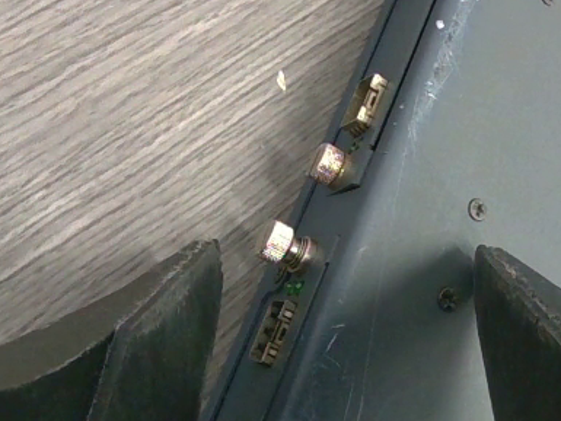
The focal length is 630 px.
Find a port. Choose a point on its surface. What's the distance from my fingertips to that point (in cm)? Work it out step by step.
Where the fingertips would meet: at (344, 256), depth ≈ 14.9 cm
Port: at (276, 325), depth ≈ 14.7 cm
Ahead = object depth − fingertip depth = 14.7 − 14.9 = -0.2 cm
Right of the fingertips ≈ -1.6 cm
Down from the fingertips ≈ 1.6 cm
Straight-line distance = √(ahead² + right² + down²) = √((-0.2)² + (-1.6)² + 1.6²) = 2.3 cm
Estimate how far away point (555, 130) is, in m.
0.173
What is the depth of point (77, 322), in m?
0.093
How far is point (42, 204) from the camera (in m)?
0.151
